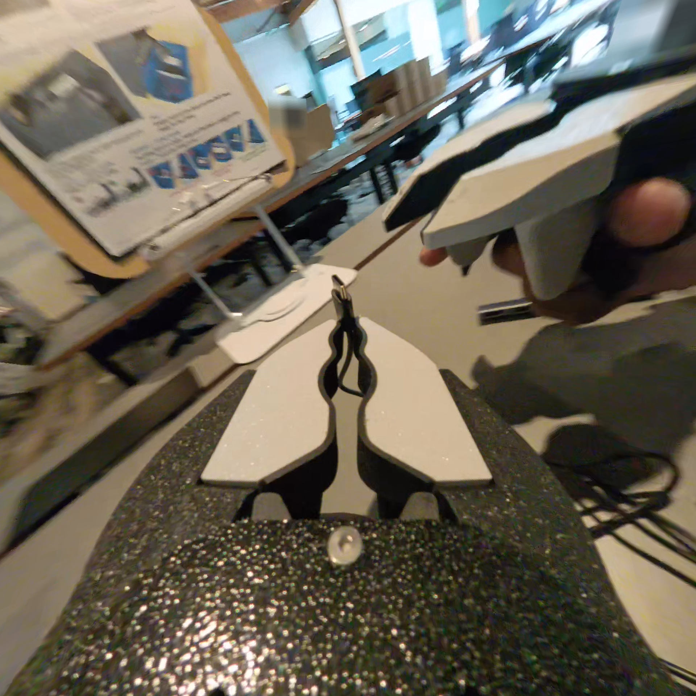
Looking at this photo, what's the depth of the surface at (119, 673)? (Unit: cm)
~3.7 cm.
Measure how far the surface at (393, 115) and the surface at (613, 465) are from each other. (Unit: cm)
~274.9 cm.
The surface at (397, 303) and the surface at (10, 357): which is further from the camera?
The surface at (10, 357).
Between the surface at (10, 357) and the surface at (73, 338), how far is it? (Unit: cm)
~441.3 cm.
